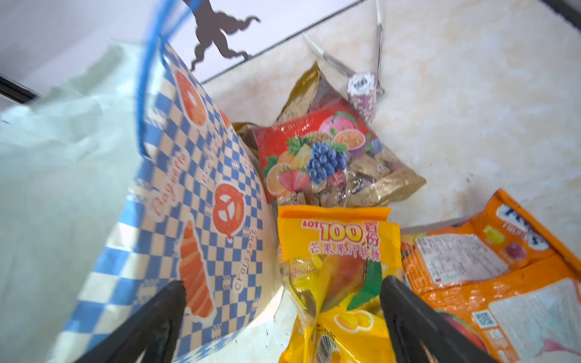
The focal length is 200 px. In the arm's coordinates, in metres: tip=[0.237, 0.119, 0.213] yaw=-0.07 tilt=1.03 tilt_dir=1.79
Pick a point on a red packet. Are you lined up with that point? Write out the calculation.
Red packet: at (314, 150)
Where the gripper would land if it went straight down: (331, 287)
Gap right in the picture ≈ -0.012 m
Gap up in the picture ≈ 0.160 m
Picture right, in the arm's axes = (cos(yaw), sin(yaw)) = (cos(-0.07), sin(-0.07)) = (0.998, -0.070)
Picture up, in the arm's axes = (-sin(yaw), cos(yaw)) = (0.070, 0.998)
Move = gap right * picture right + gap up * picture up = -0.012 * (0.998, -0.070) + 0.160 * (0.070, 0.998) = (-0.001, 0.161) m
New position = tip + move = (0.237, 0.119) + (-0.001, 0.161) = (0.236, 0.280) m
Length of the move = sqrt((-0.001)^2 + 0.161^2) = 0.161 m
Lined up (within 0.02 m)? 0.161 >= 0.02, so no
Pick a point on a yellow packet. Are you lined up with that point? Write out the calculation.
Yellow packet: at (333, 251)
Where the gripper would land if it went straight down: (331, 287)
Gap right in the picture ≈ 0.006 m
Gap up in the picture ≈ 0.028 m
Picture right, in the arm's axes = (cos(yaw), sin(yaw)) = (cos(-0.07), sin(-0.07)) = (0.998, -0.070)
Picture up, in the arm's axes = (-sin(yaw), cos(yaw)) = (0.070, 0.998)
Move = gap right * picture right + gap up * picture up = 0.006 * (0.998, -0.070) + 0.028 * (0.070, 0.998) = (0.008, 0.028) m
New position = tip + move = (0.237, 0.119) + (0.008, 0.028) = (0.245, 0.147) m
Length of the move = sqrt(0.008^2 + 0.028^2) = 0.029 m
Lined up (within 0.02 m)? 0.029 >= 0.02, so no
